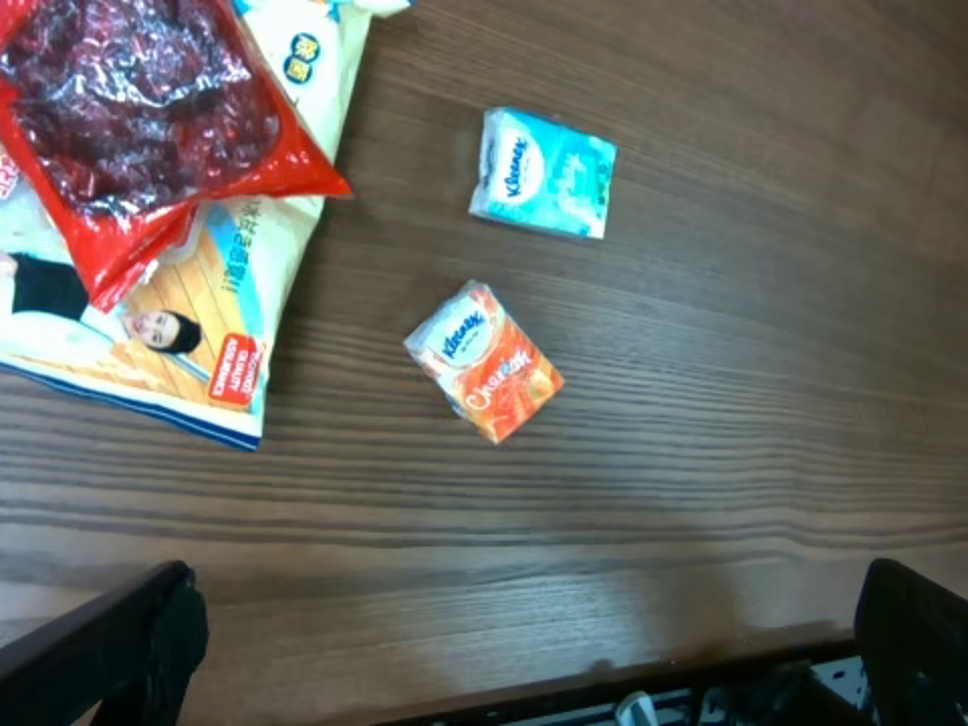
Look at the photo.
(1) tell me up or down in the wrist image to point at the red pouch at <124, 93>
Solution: up
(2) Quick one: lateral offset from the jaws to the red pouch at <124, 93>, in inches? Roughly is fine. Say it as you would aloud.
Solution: left: five inches
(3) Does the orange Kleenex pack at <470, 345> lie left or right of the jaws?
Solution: left
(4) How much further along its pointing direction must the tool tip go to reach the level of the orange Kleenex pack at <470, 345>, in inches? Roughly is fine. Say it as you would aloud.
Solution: nine inches
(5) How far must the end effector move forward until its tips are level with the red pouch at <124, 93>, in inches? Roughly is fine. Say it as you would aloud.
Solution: seven inches
